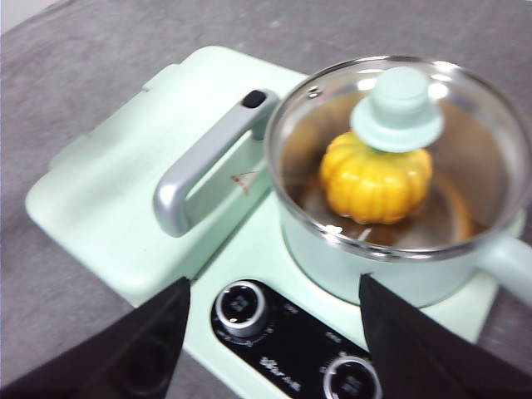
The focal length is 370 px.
What's the fingertip-to-target distance if the target is the pumpkin near (376,177)? -> Close to 166 millimeters.
